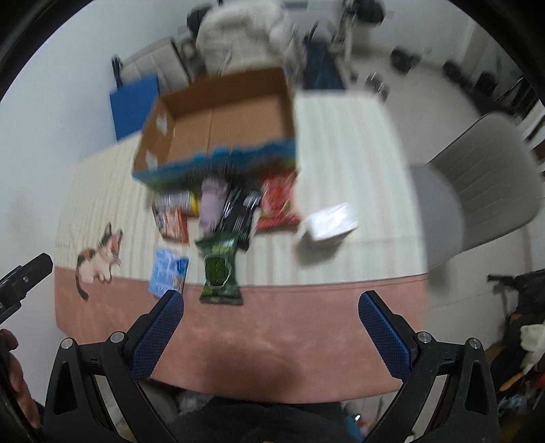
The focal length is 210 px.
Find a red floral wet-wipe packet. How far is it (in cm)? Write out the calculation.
Location: (277, 197)
Edges: (273, 176), (278, 227)
Apparent size = √((278 − 273)² + (227 − 176)²) = 51 px
Actual size ≈ 9.5 cm
Distance from the camera = focal length × actual size ÷ apparent size = 210 × 9.5 ÷ 51 = 39.1 cm
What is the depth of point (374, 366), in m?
0.29
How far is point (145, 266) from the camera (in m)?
0.40
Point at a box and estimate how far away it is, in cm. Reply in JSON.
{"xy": [230, 125], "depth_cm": 45.0}
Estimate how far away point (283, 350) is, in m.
0.32
